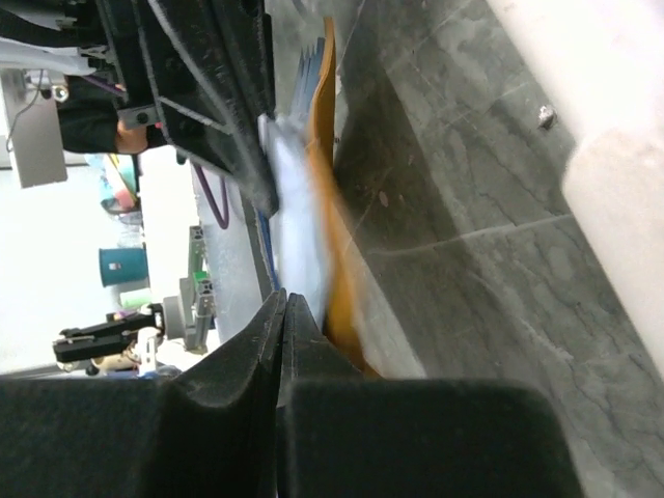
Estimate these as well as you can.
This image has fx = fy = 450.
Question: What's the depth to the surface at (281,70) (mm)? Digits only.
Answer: 333

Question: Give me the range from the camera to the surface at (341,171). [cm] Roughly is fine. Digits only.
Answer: 25

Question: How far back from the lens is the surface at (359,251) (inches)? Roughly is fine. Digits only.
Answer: 10

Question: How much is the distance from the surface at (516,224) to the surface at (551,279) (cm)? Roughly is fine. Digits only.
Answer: 2

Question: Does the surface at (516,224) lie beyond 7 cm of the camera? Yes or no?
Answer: yes

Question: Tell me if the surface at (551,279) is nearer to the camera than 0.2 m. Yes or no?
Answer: yes

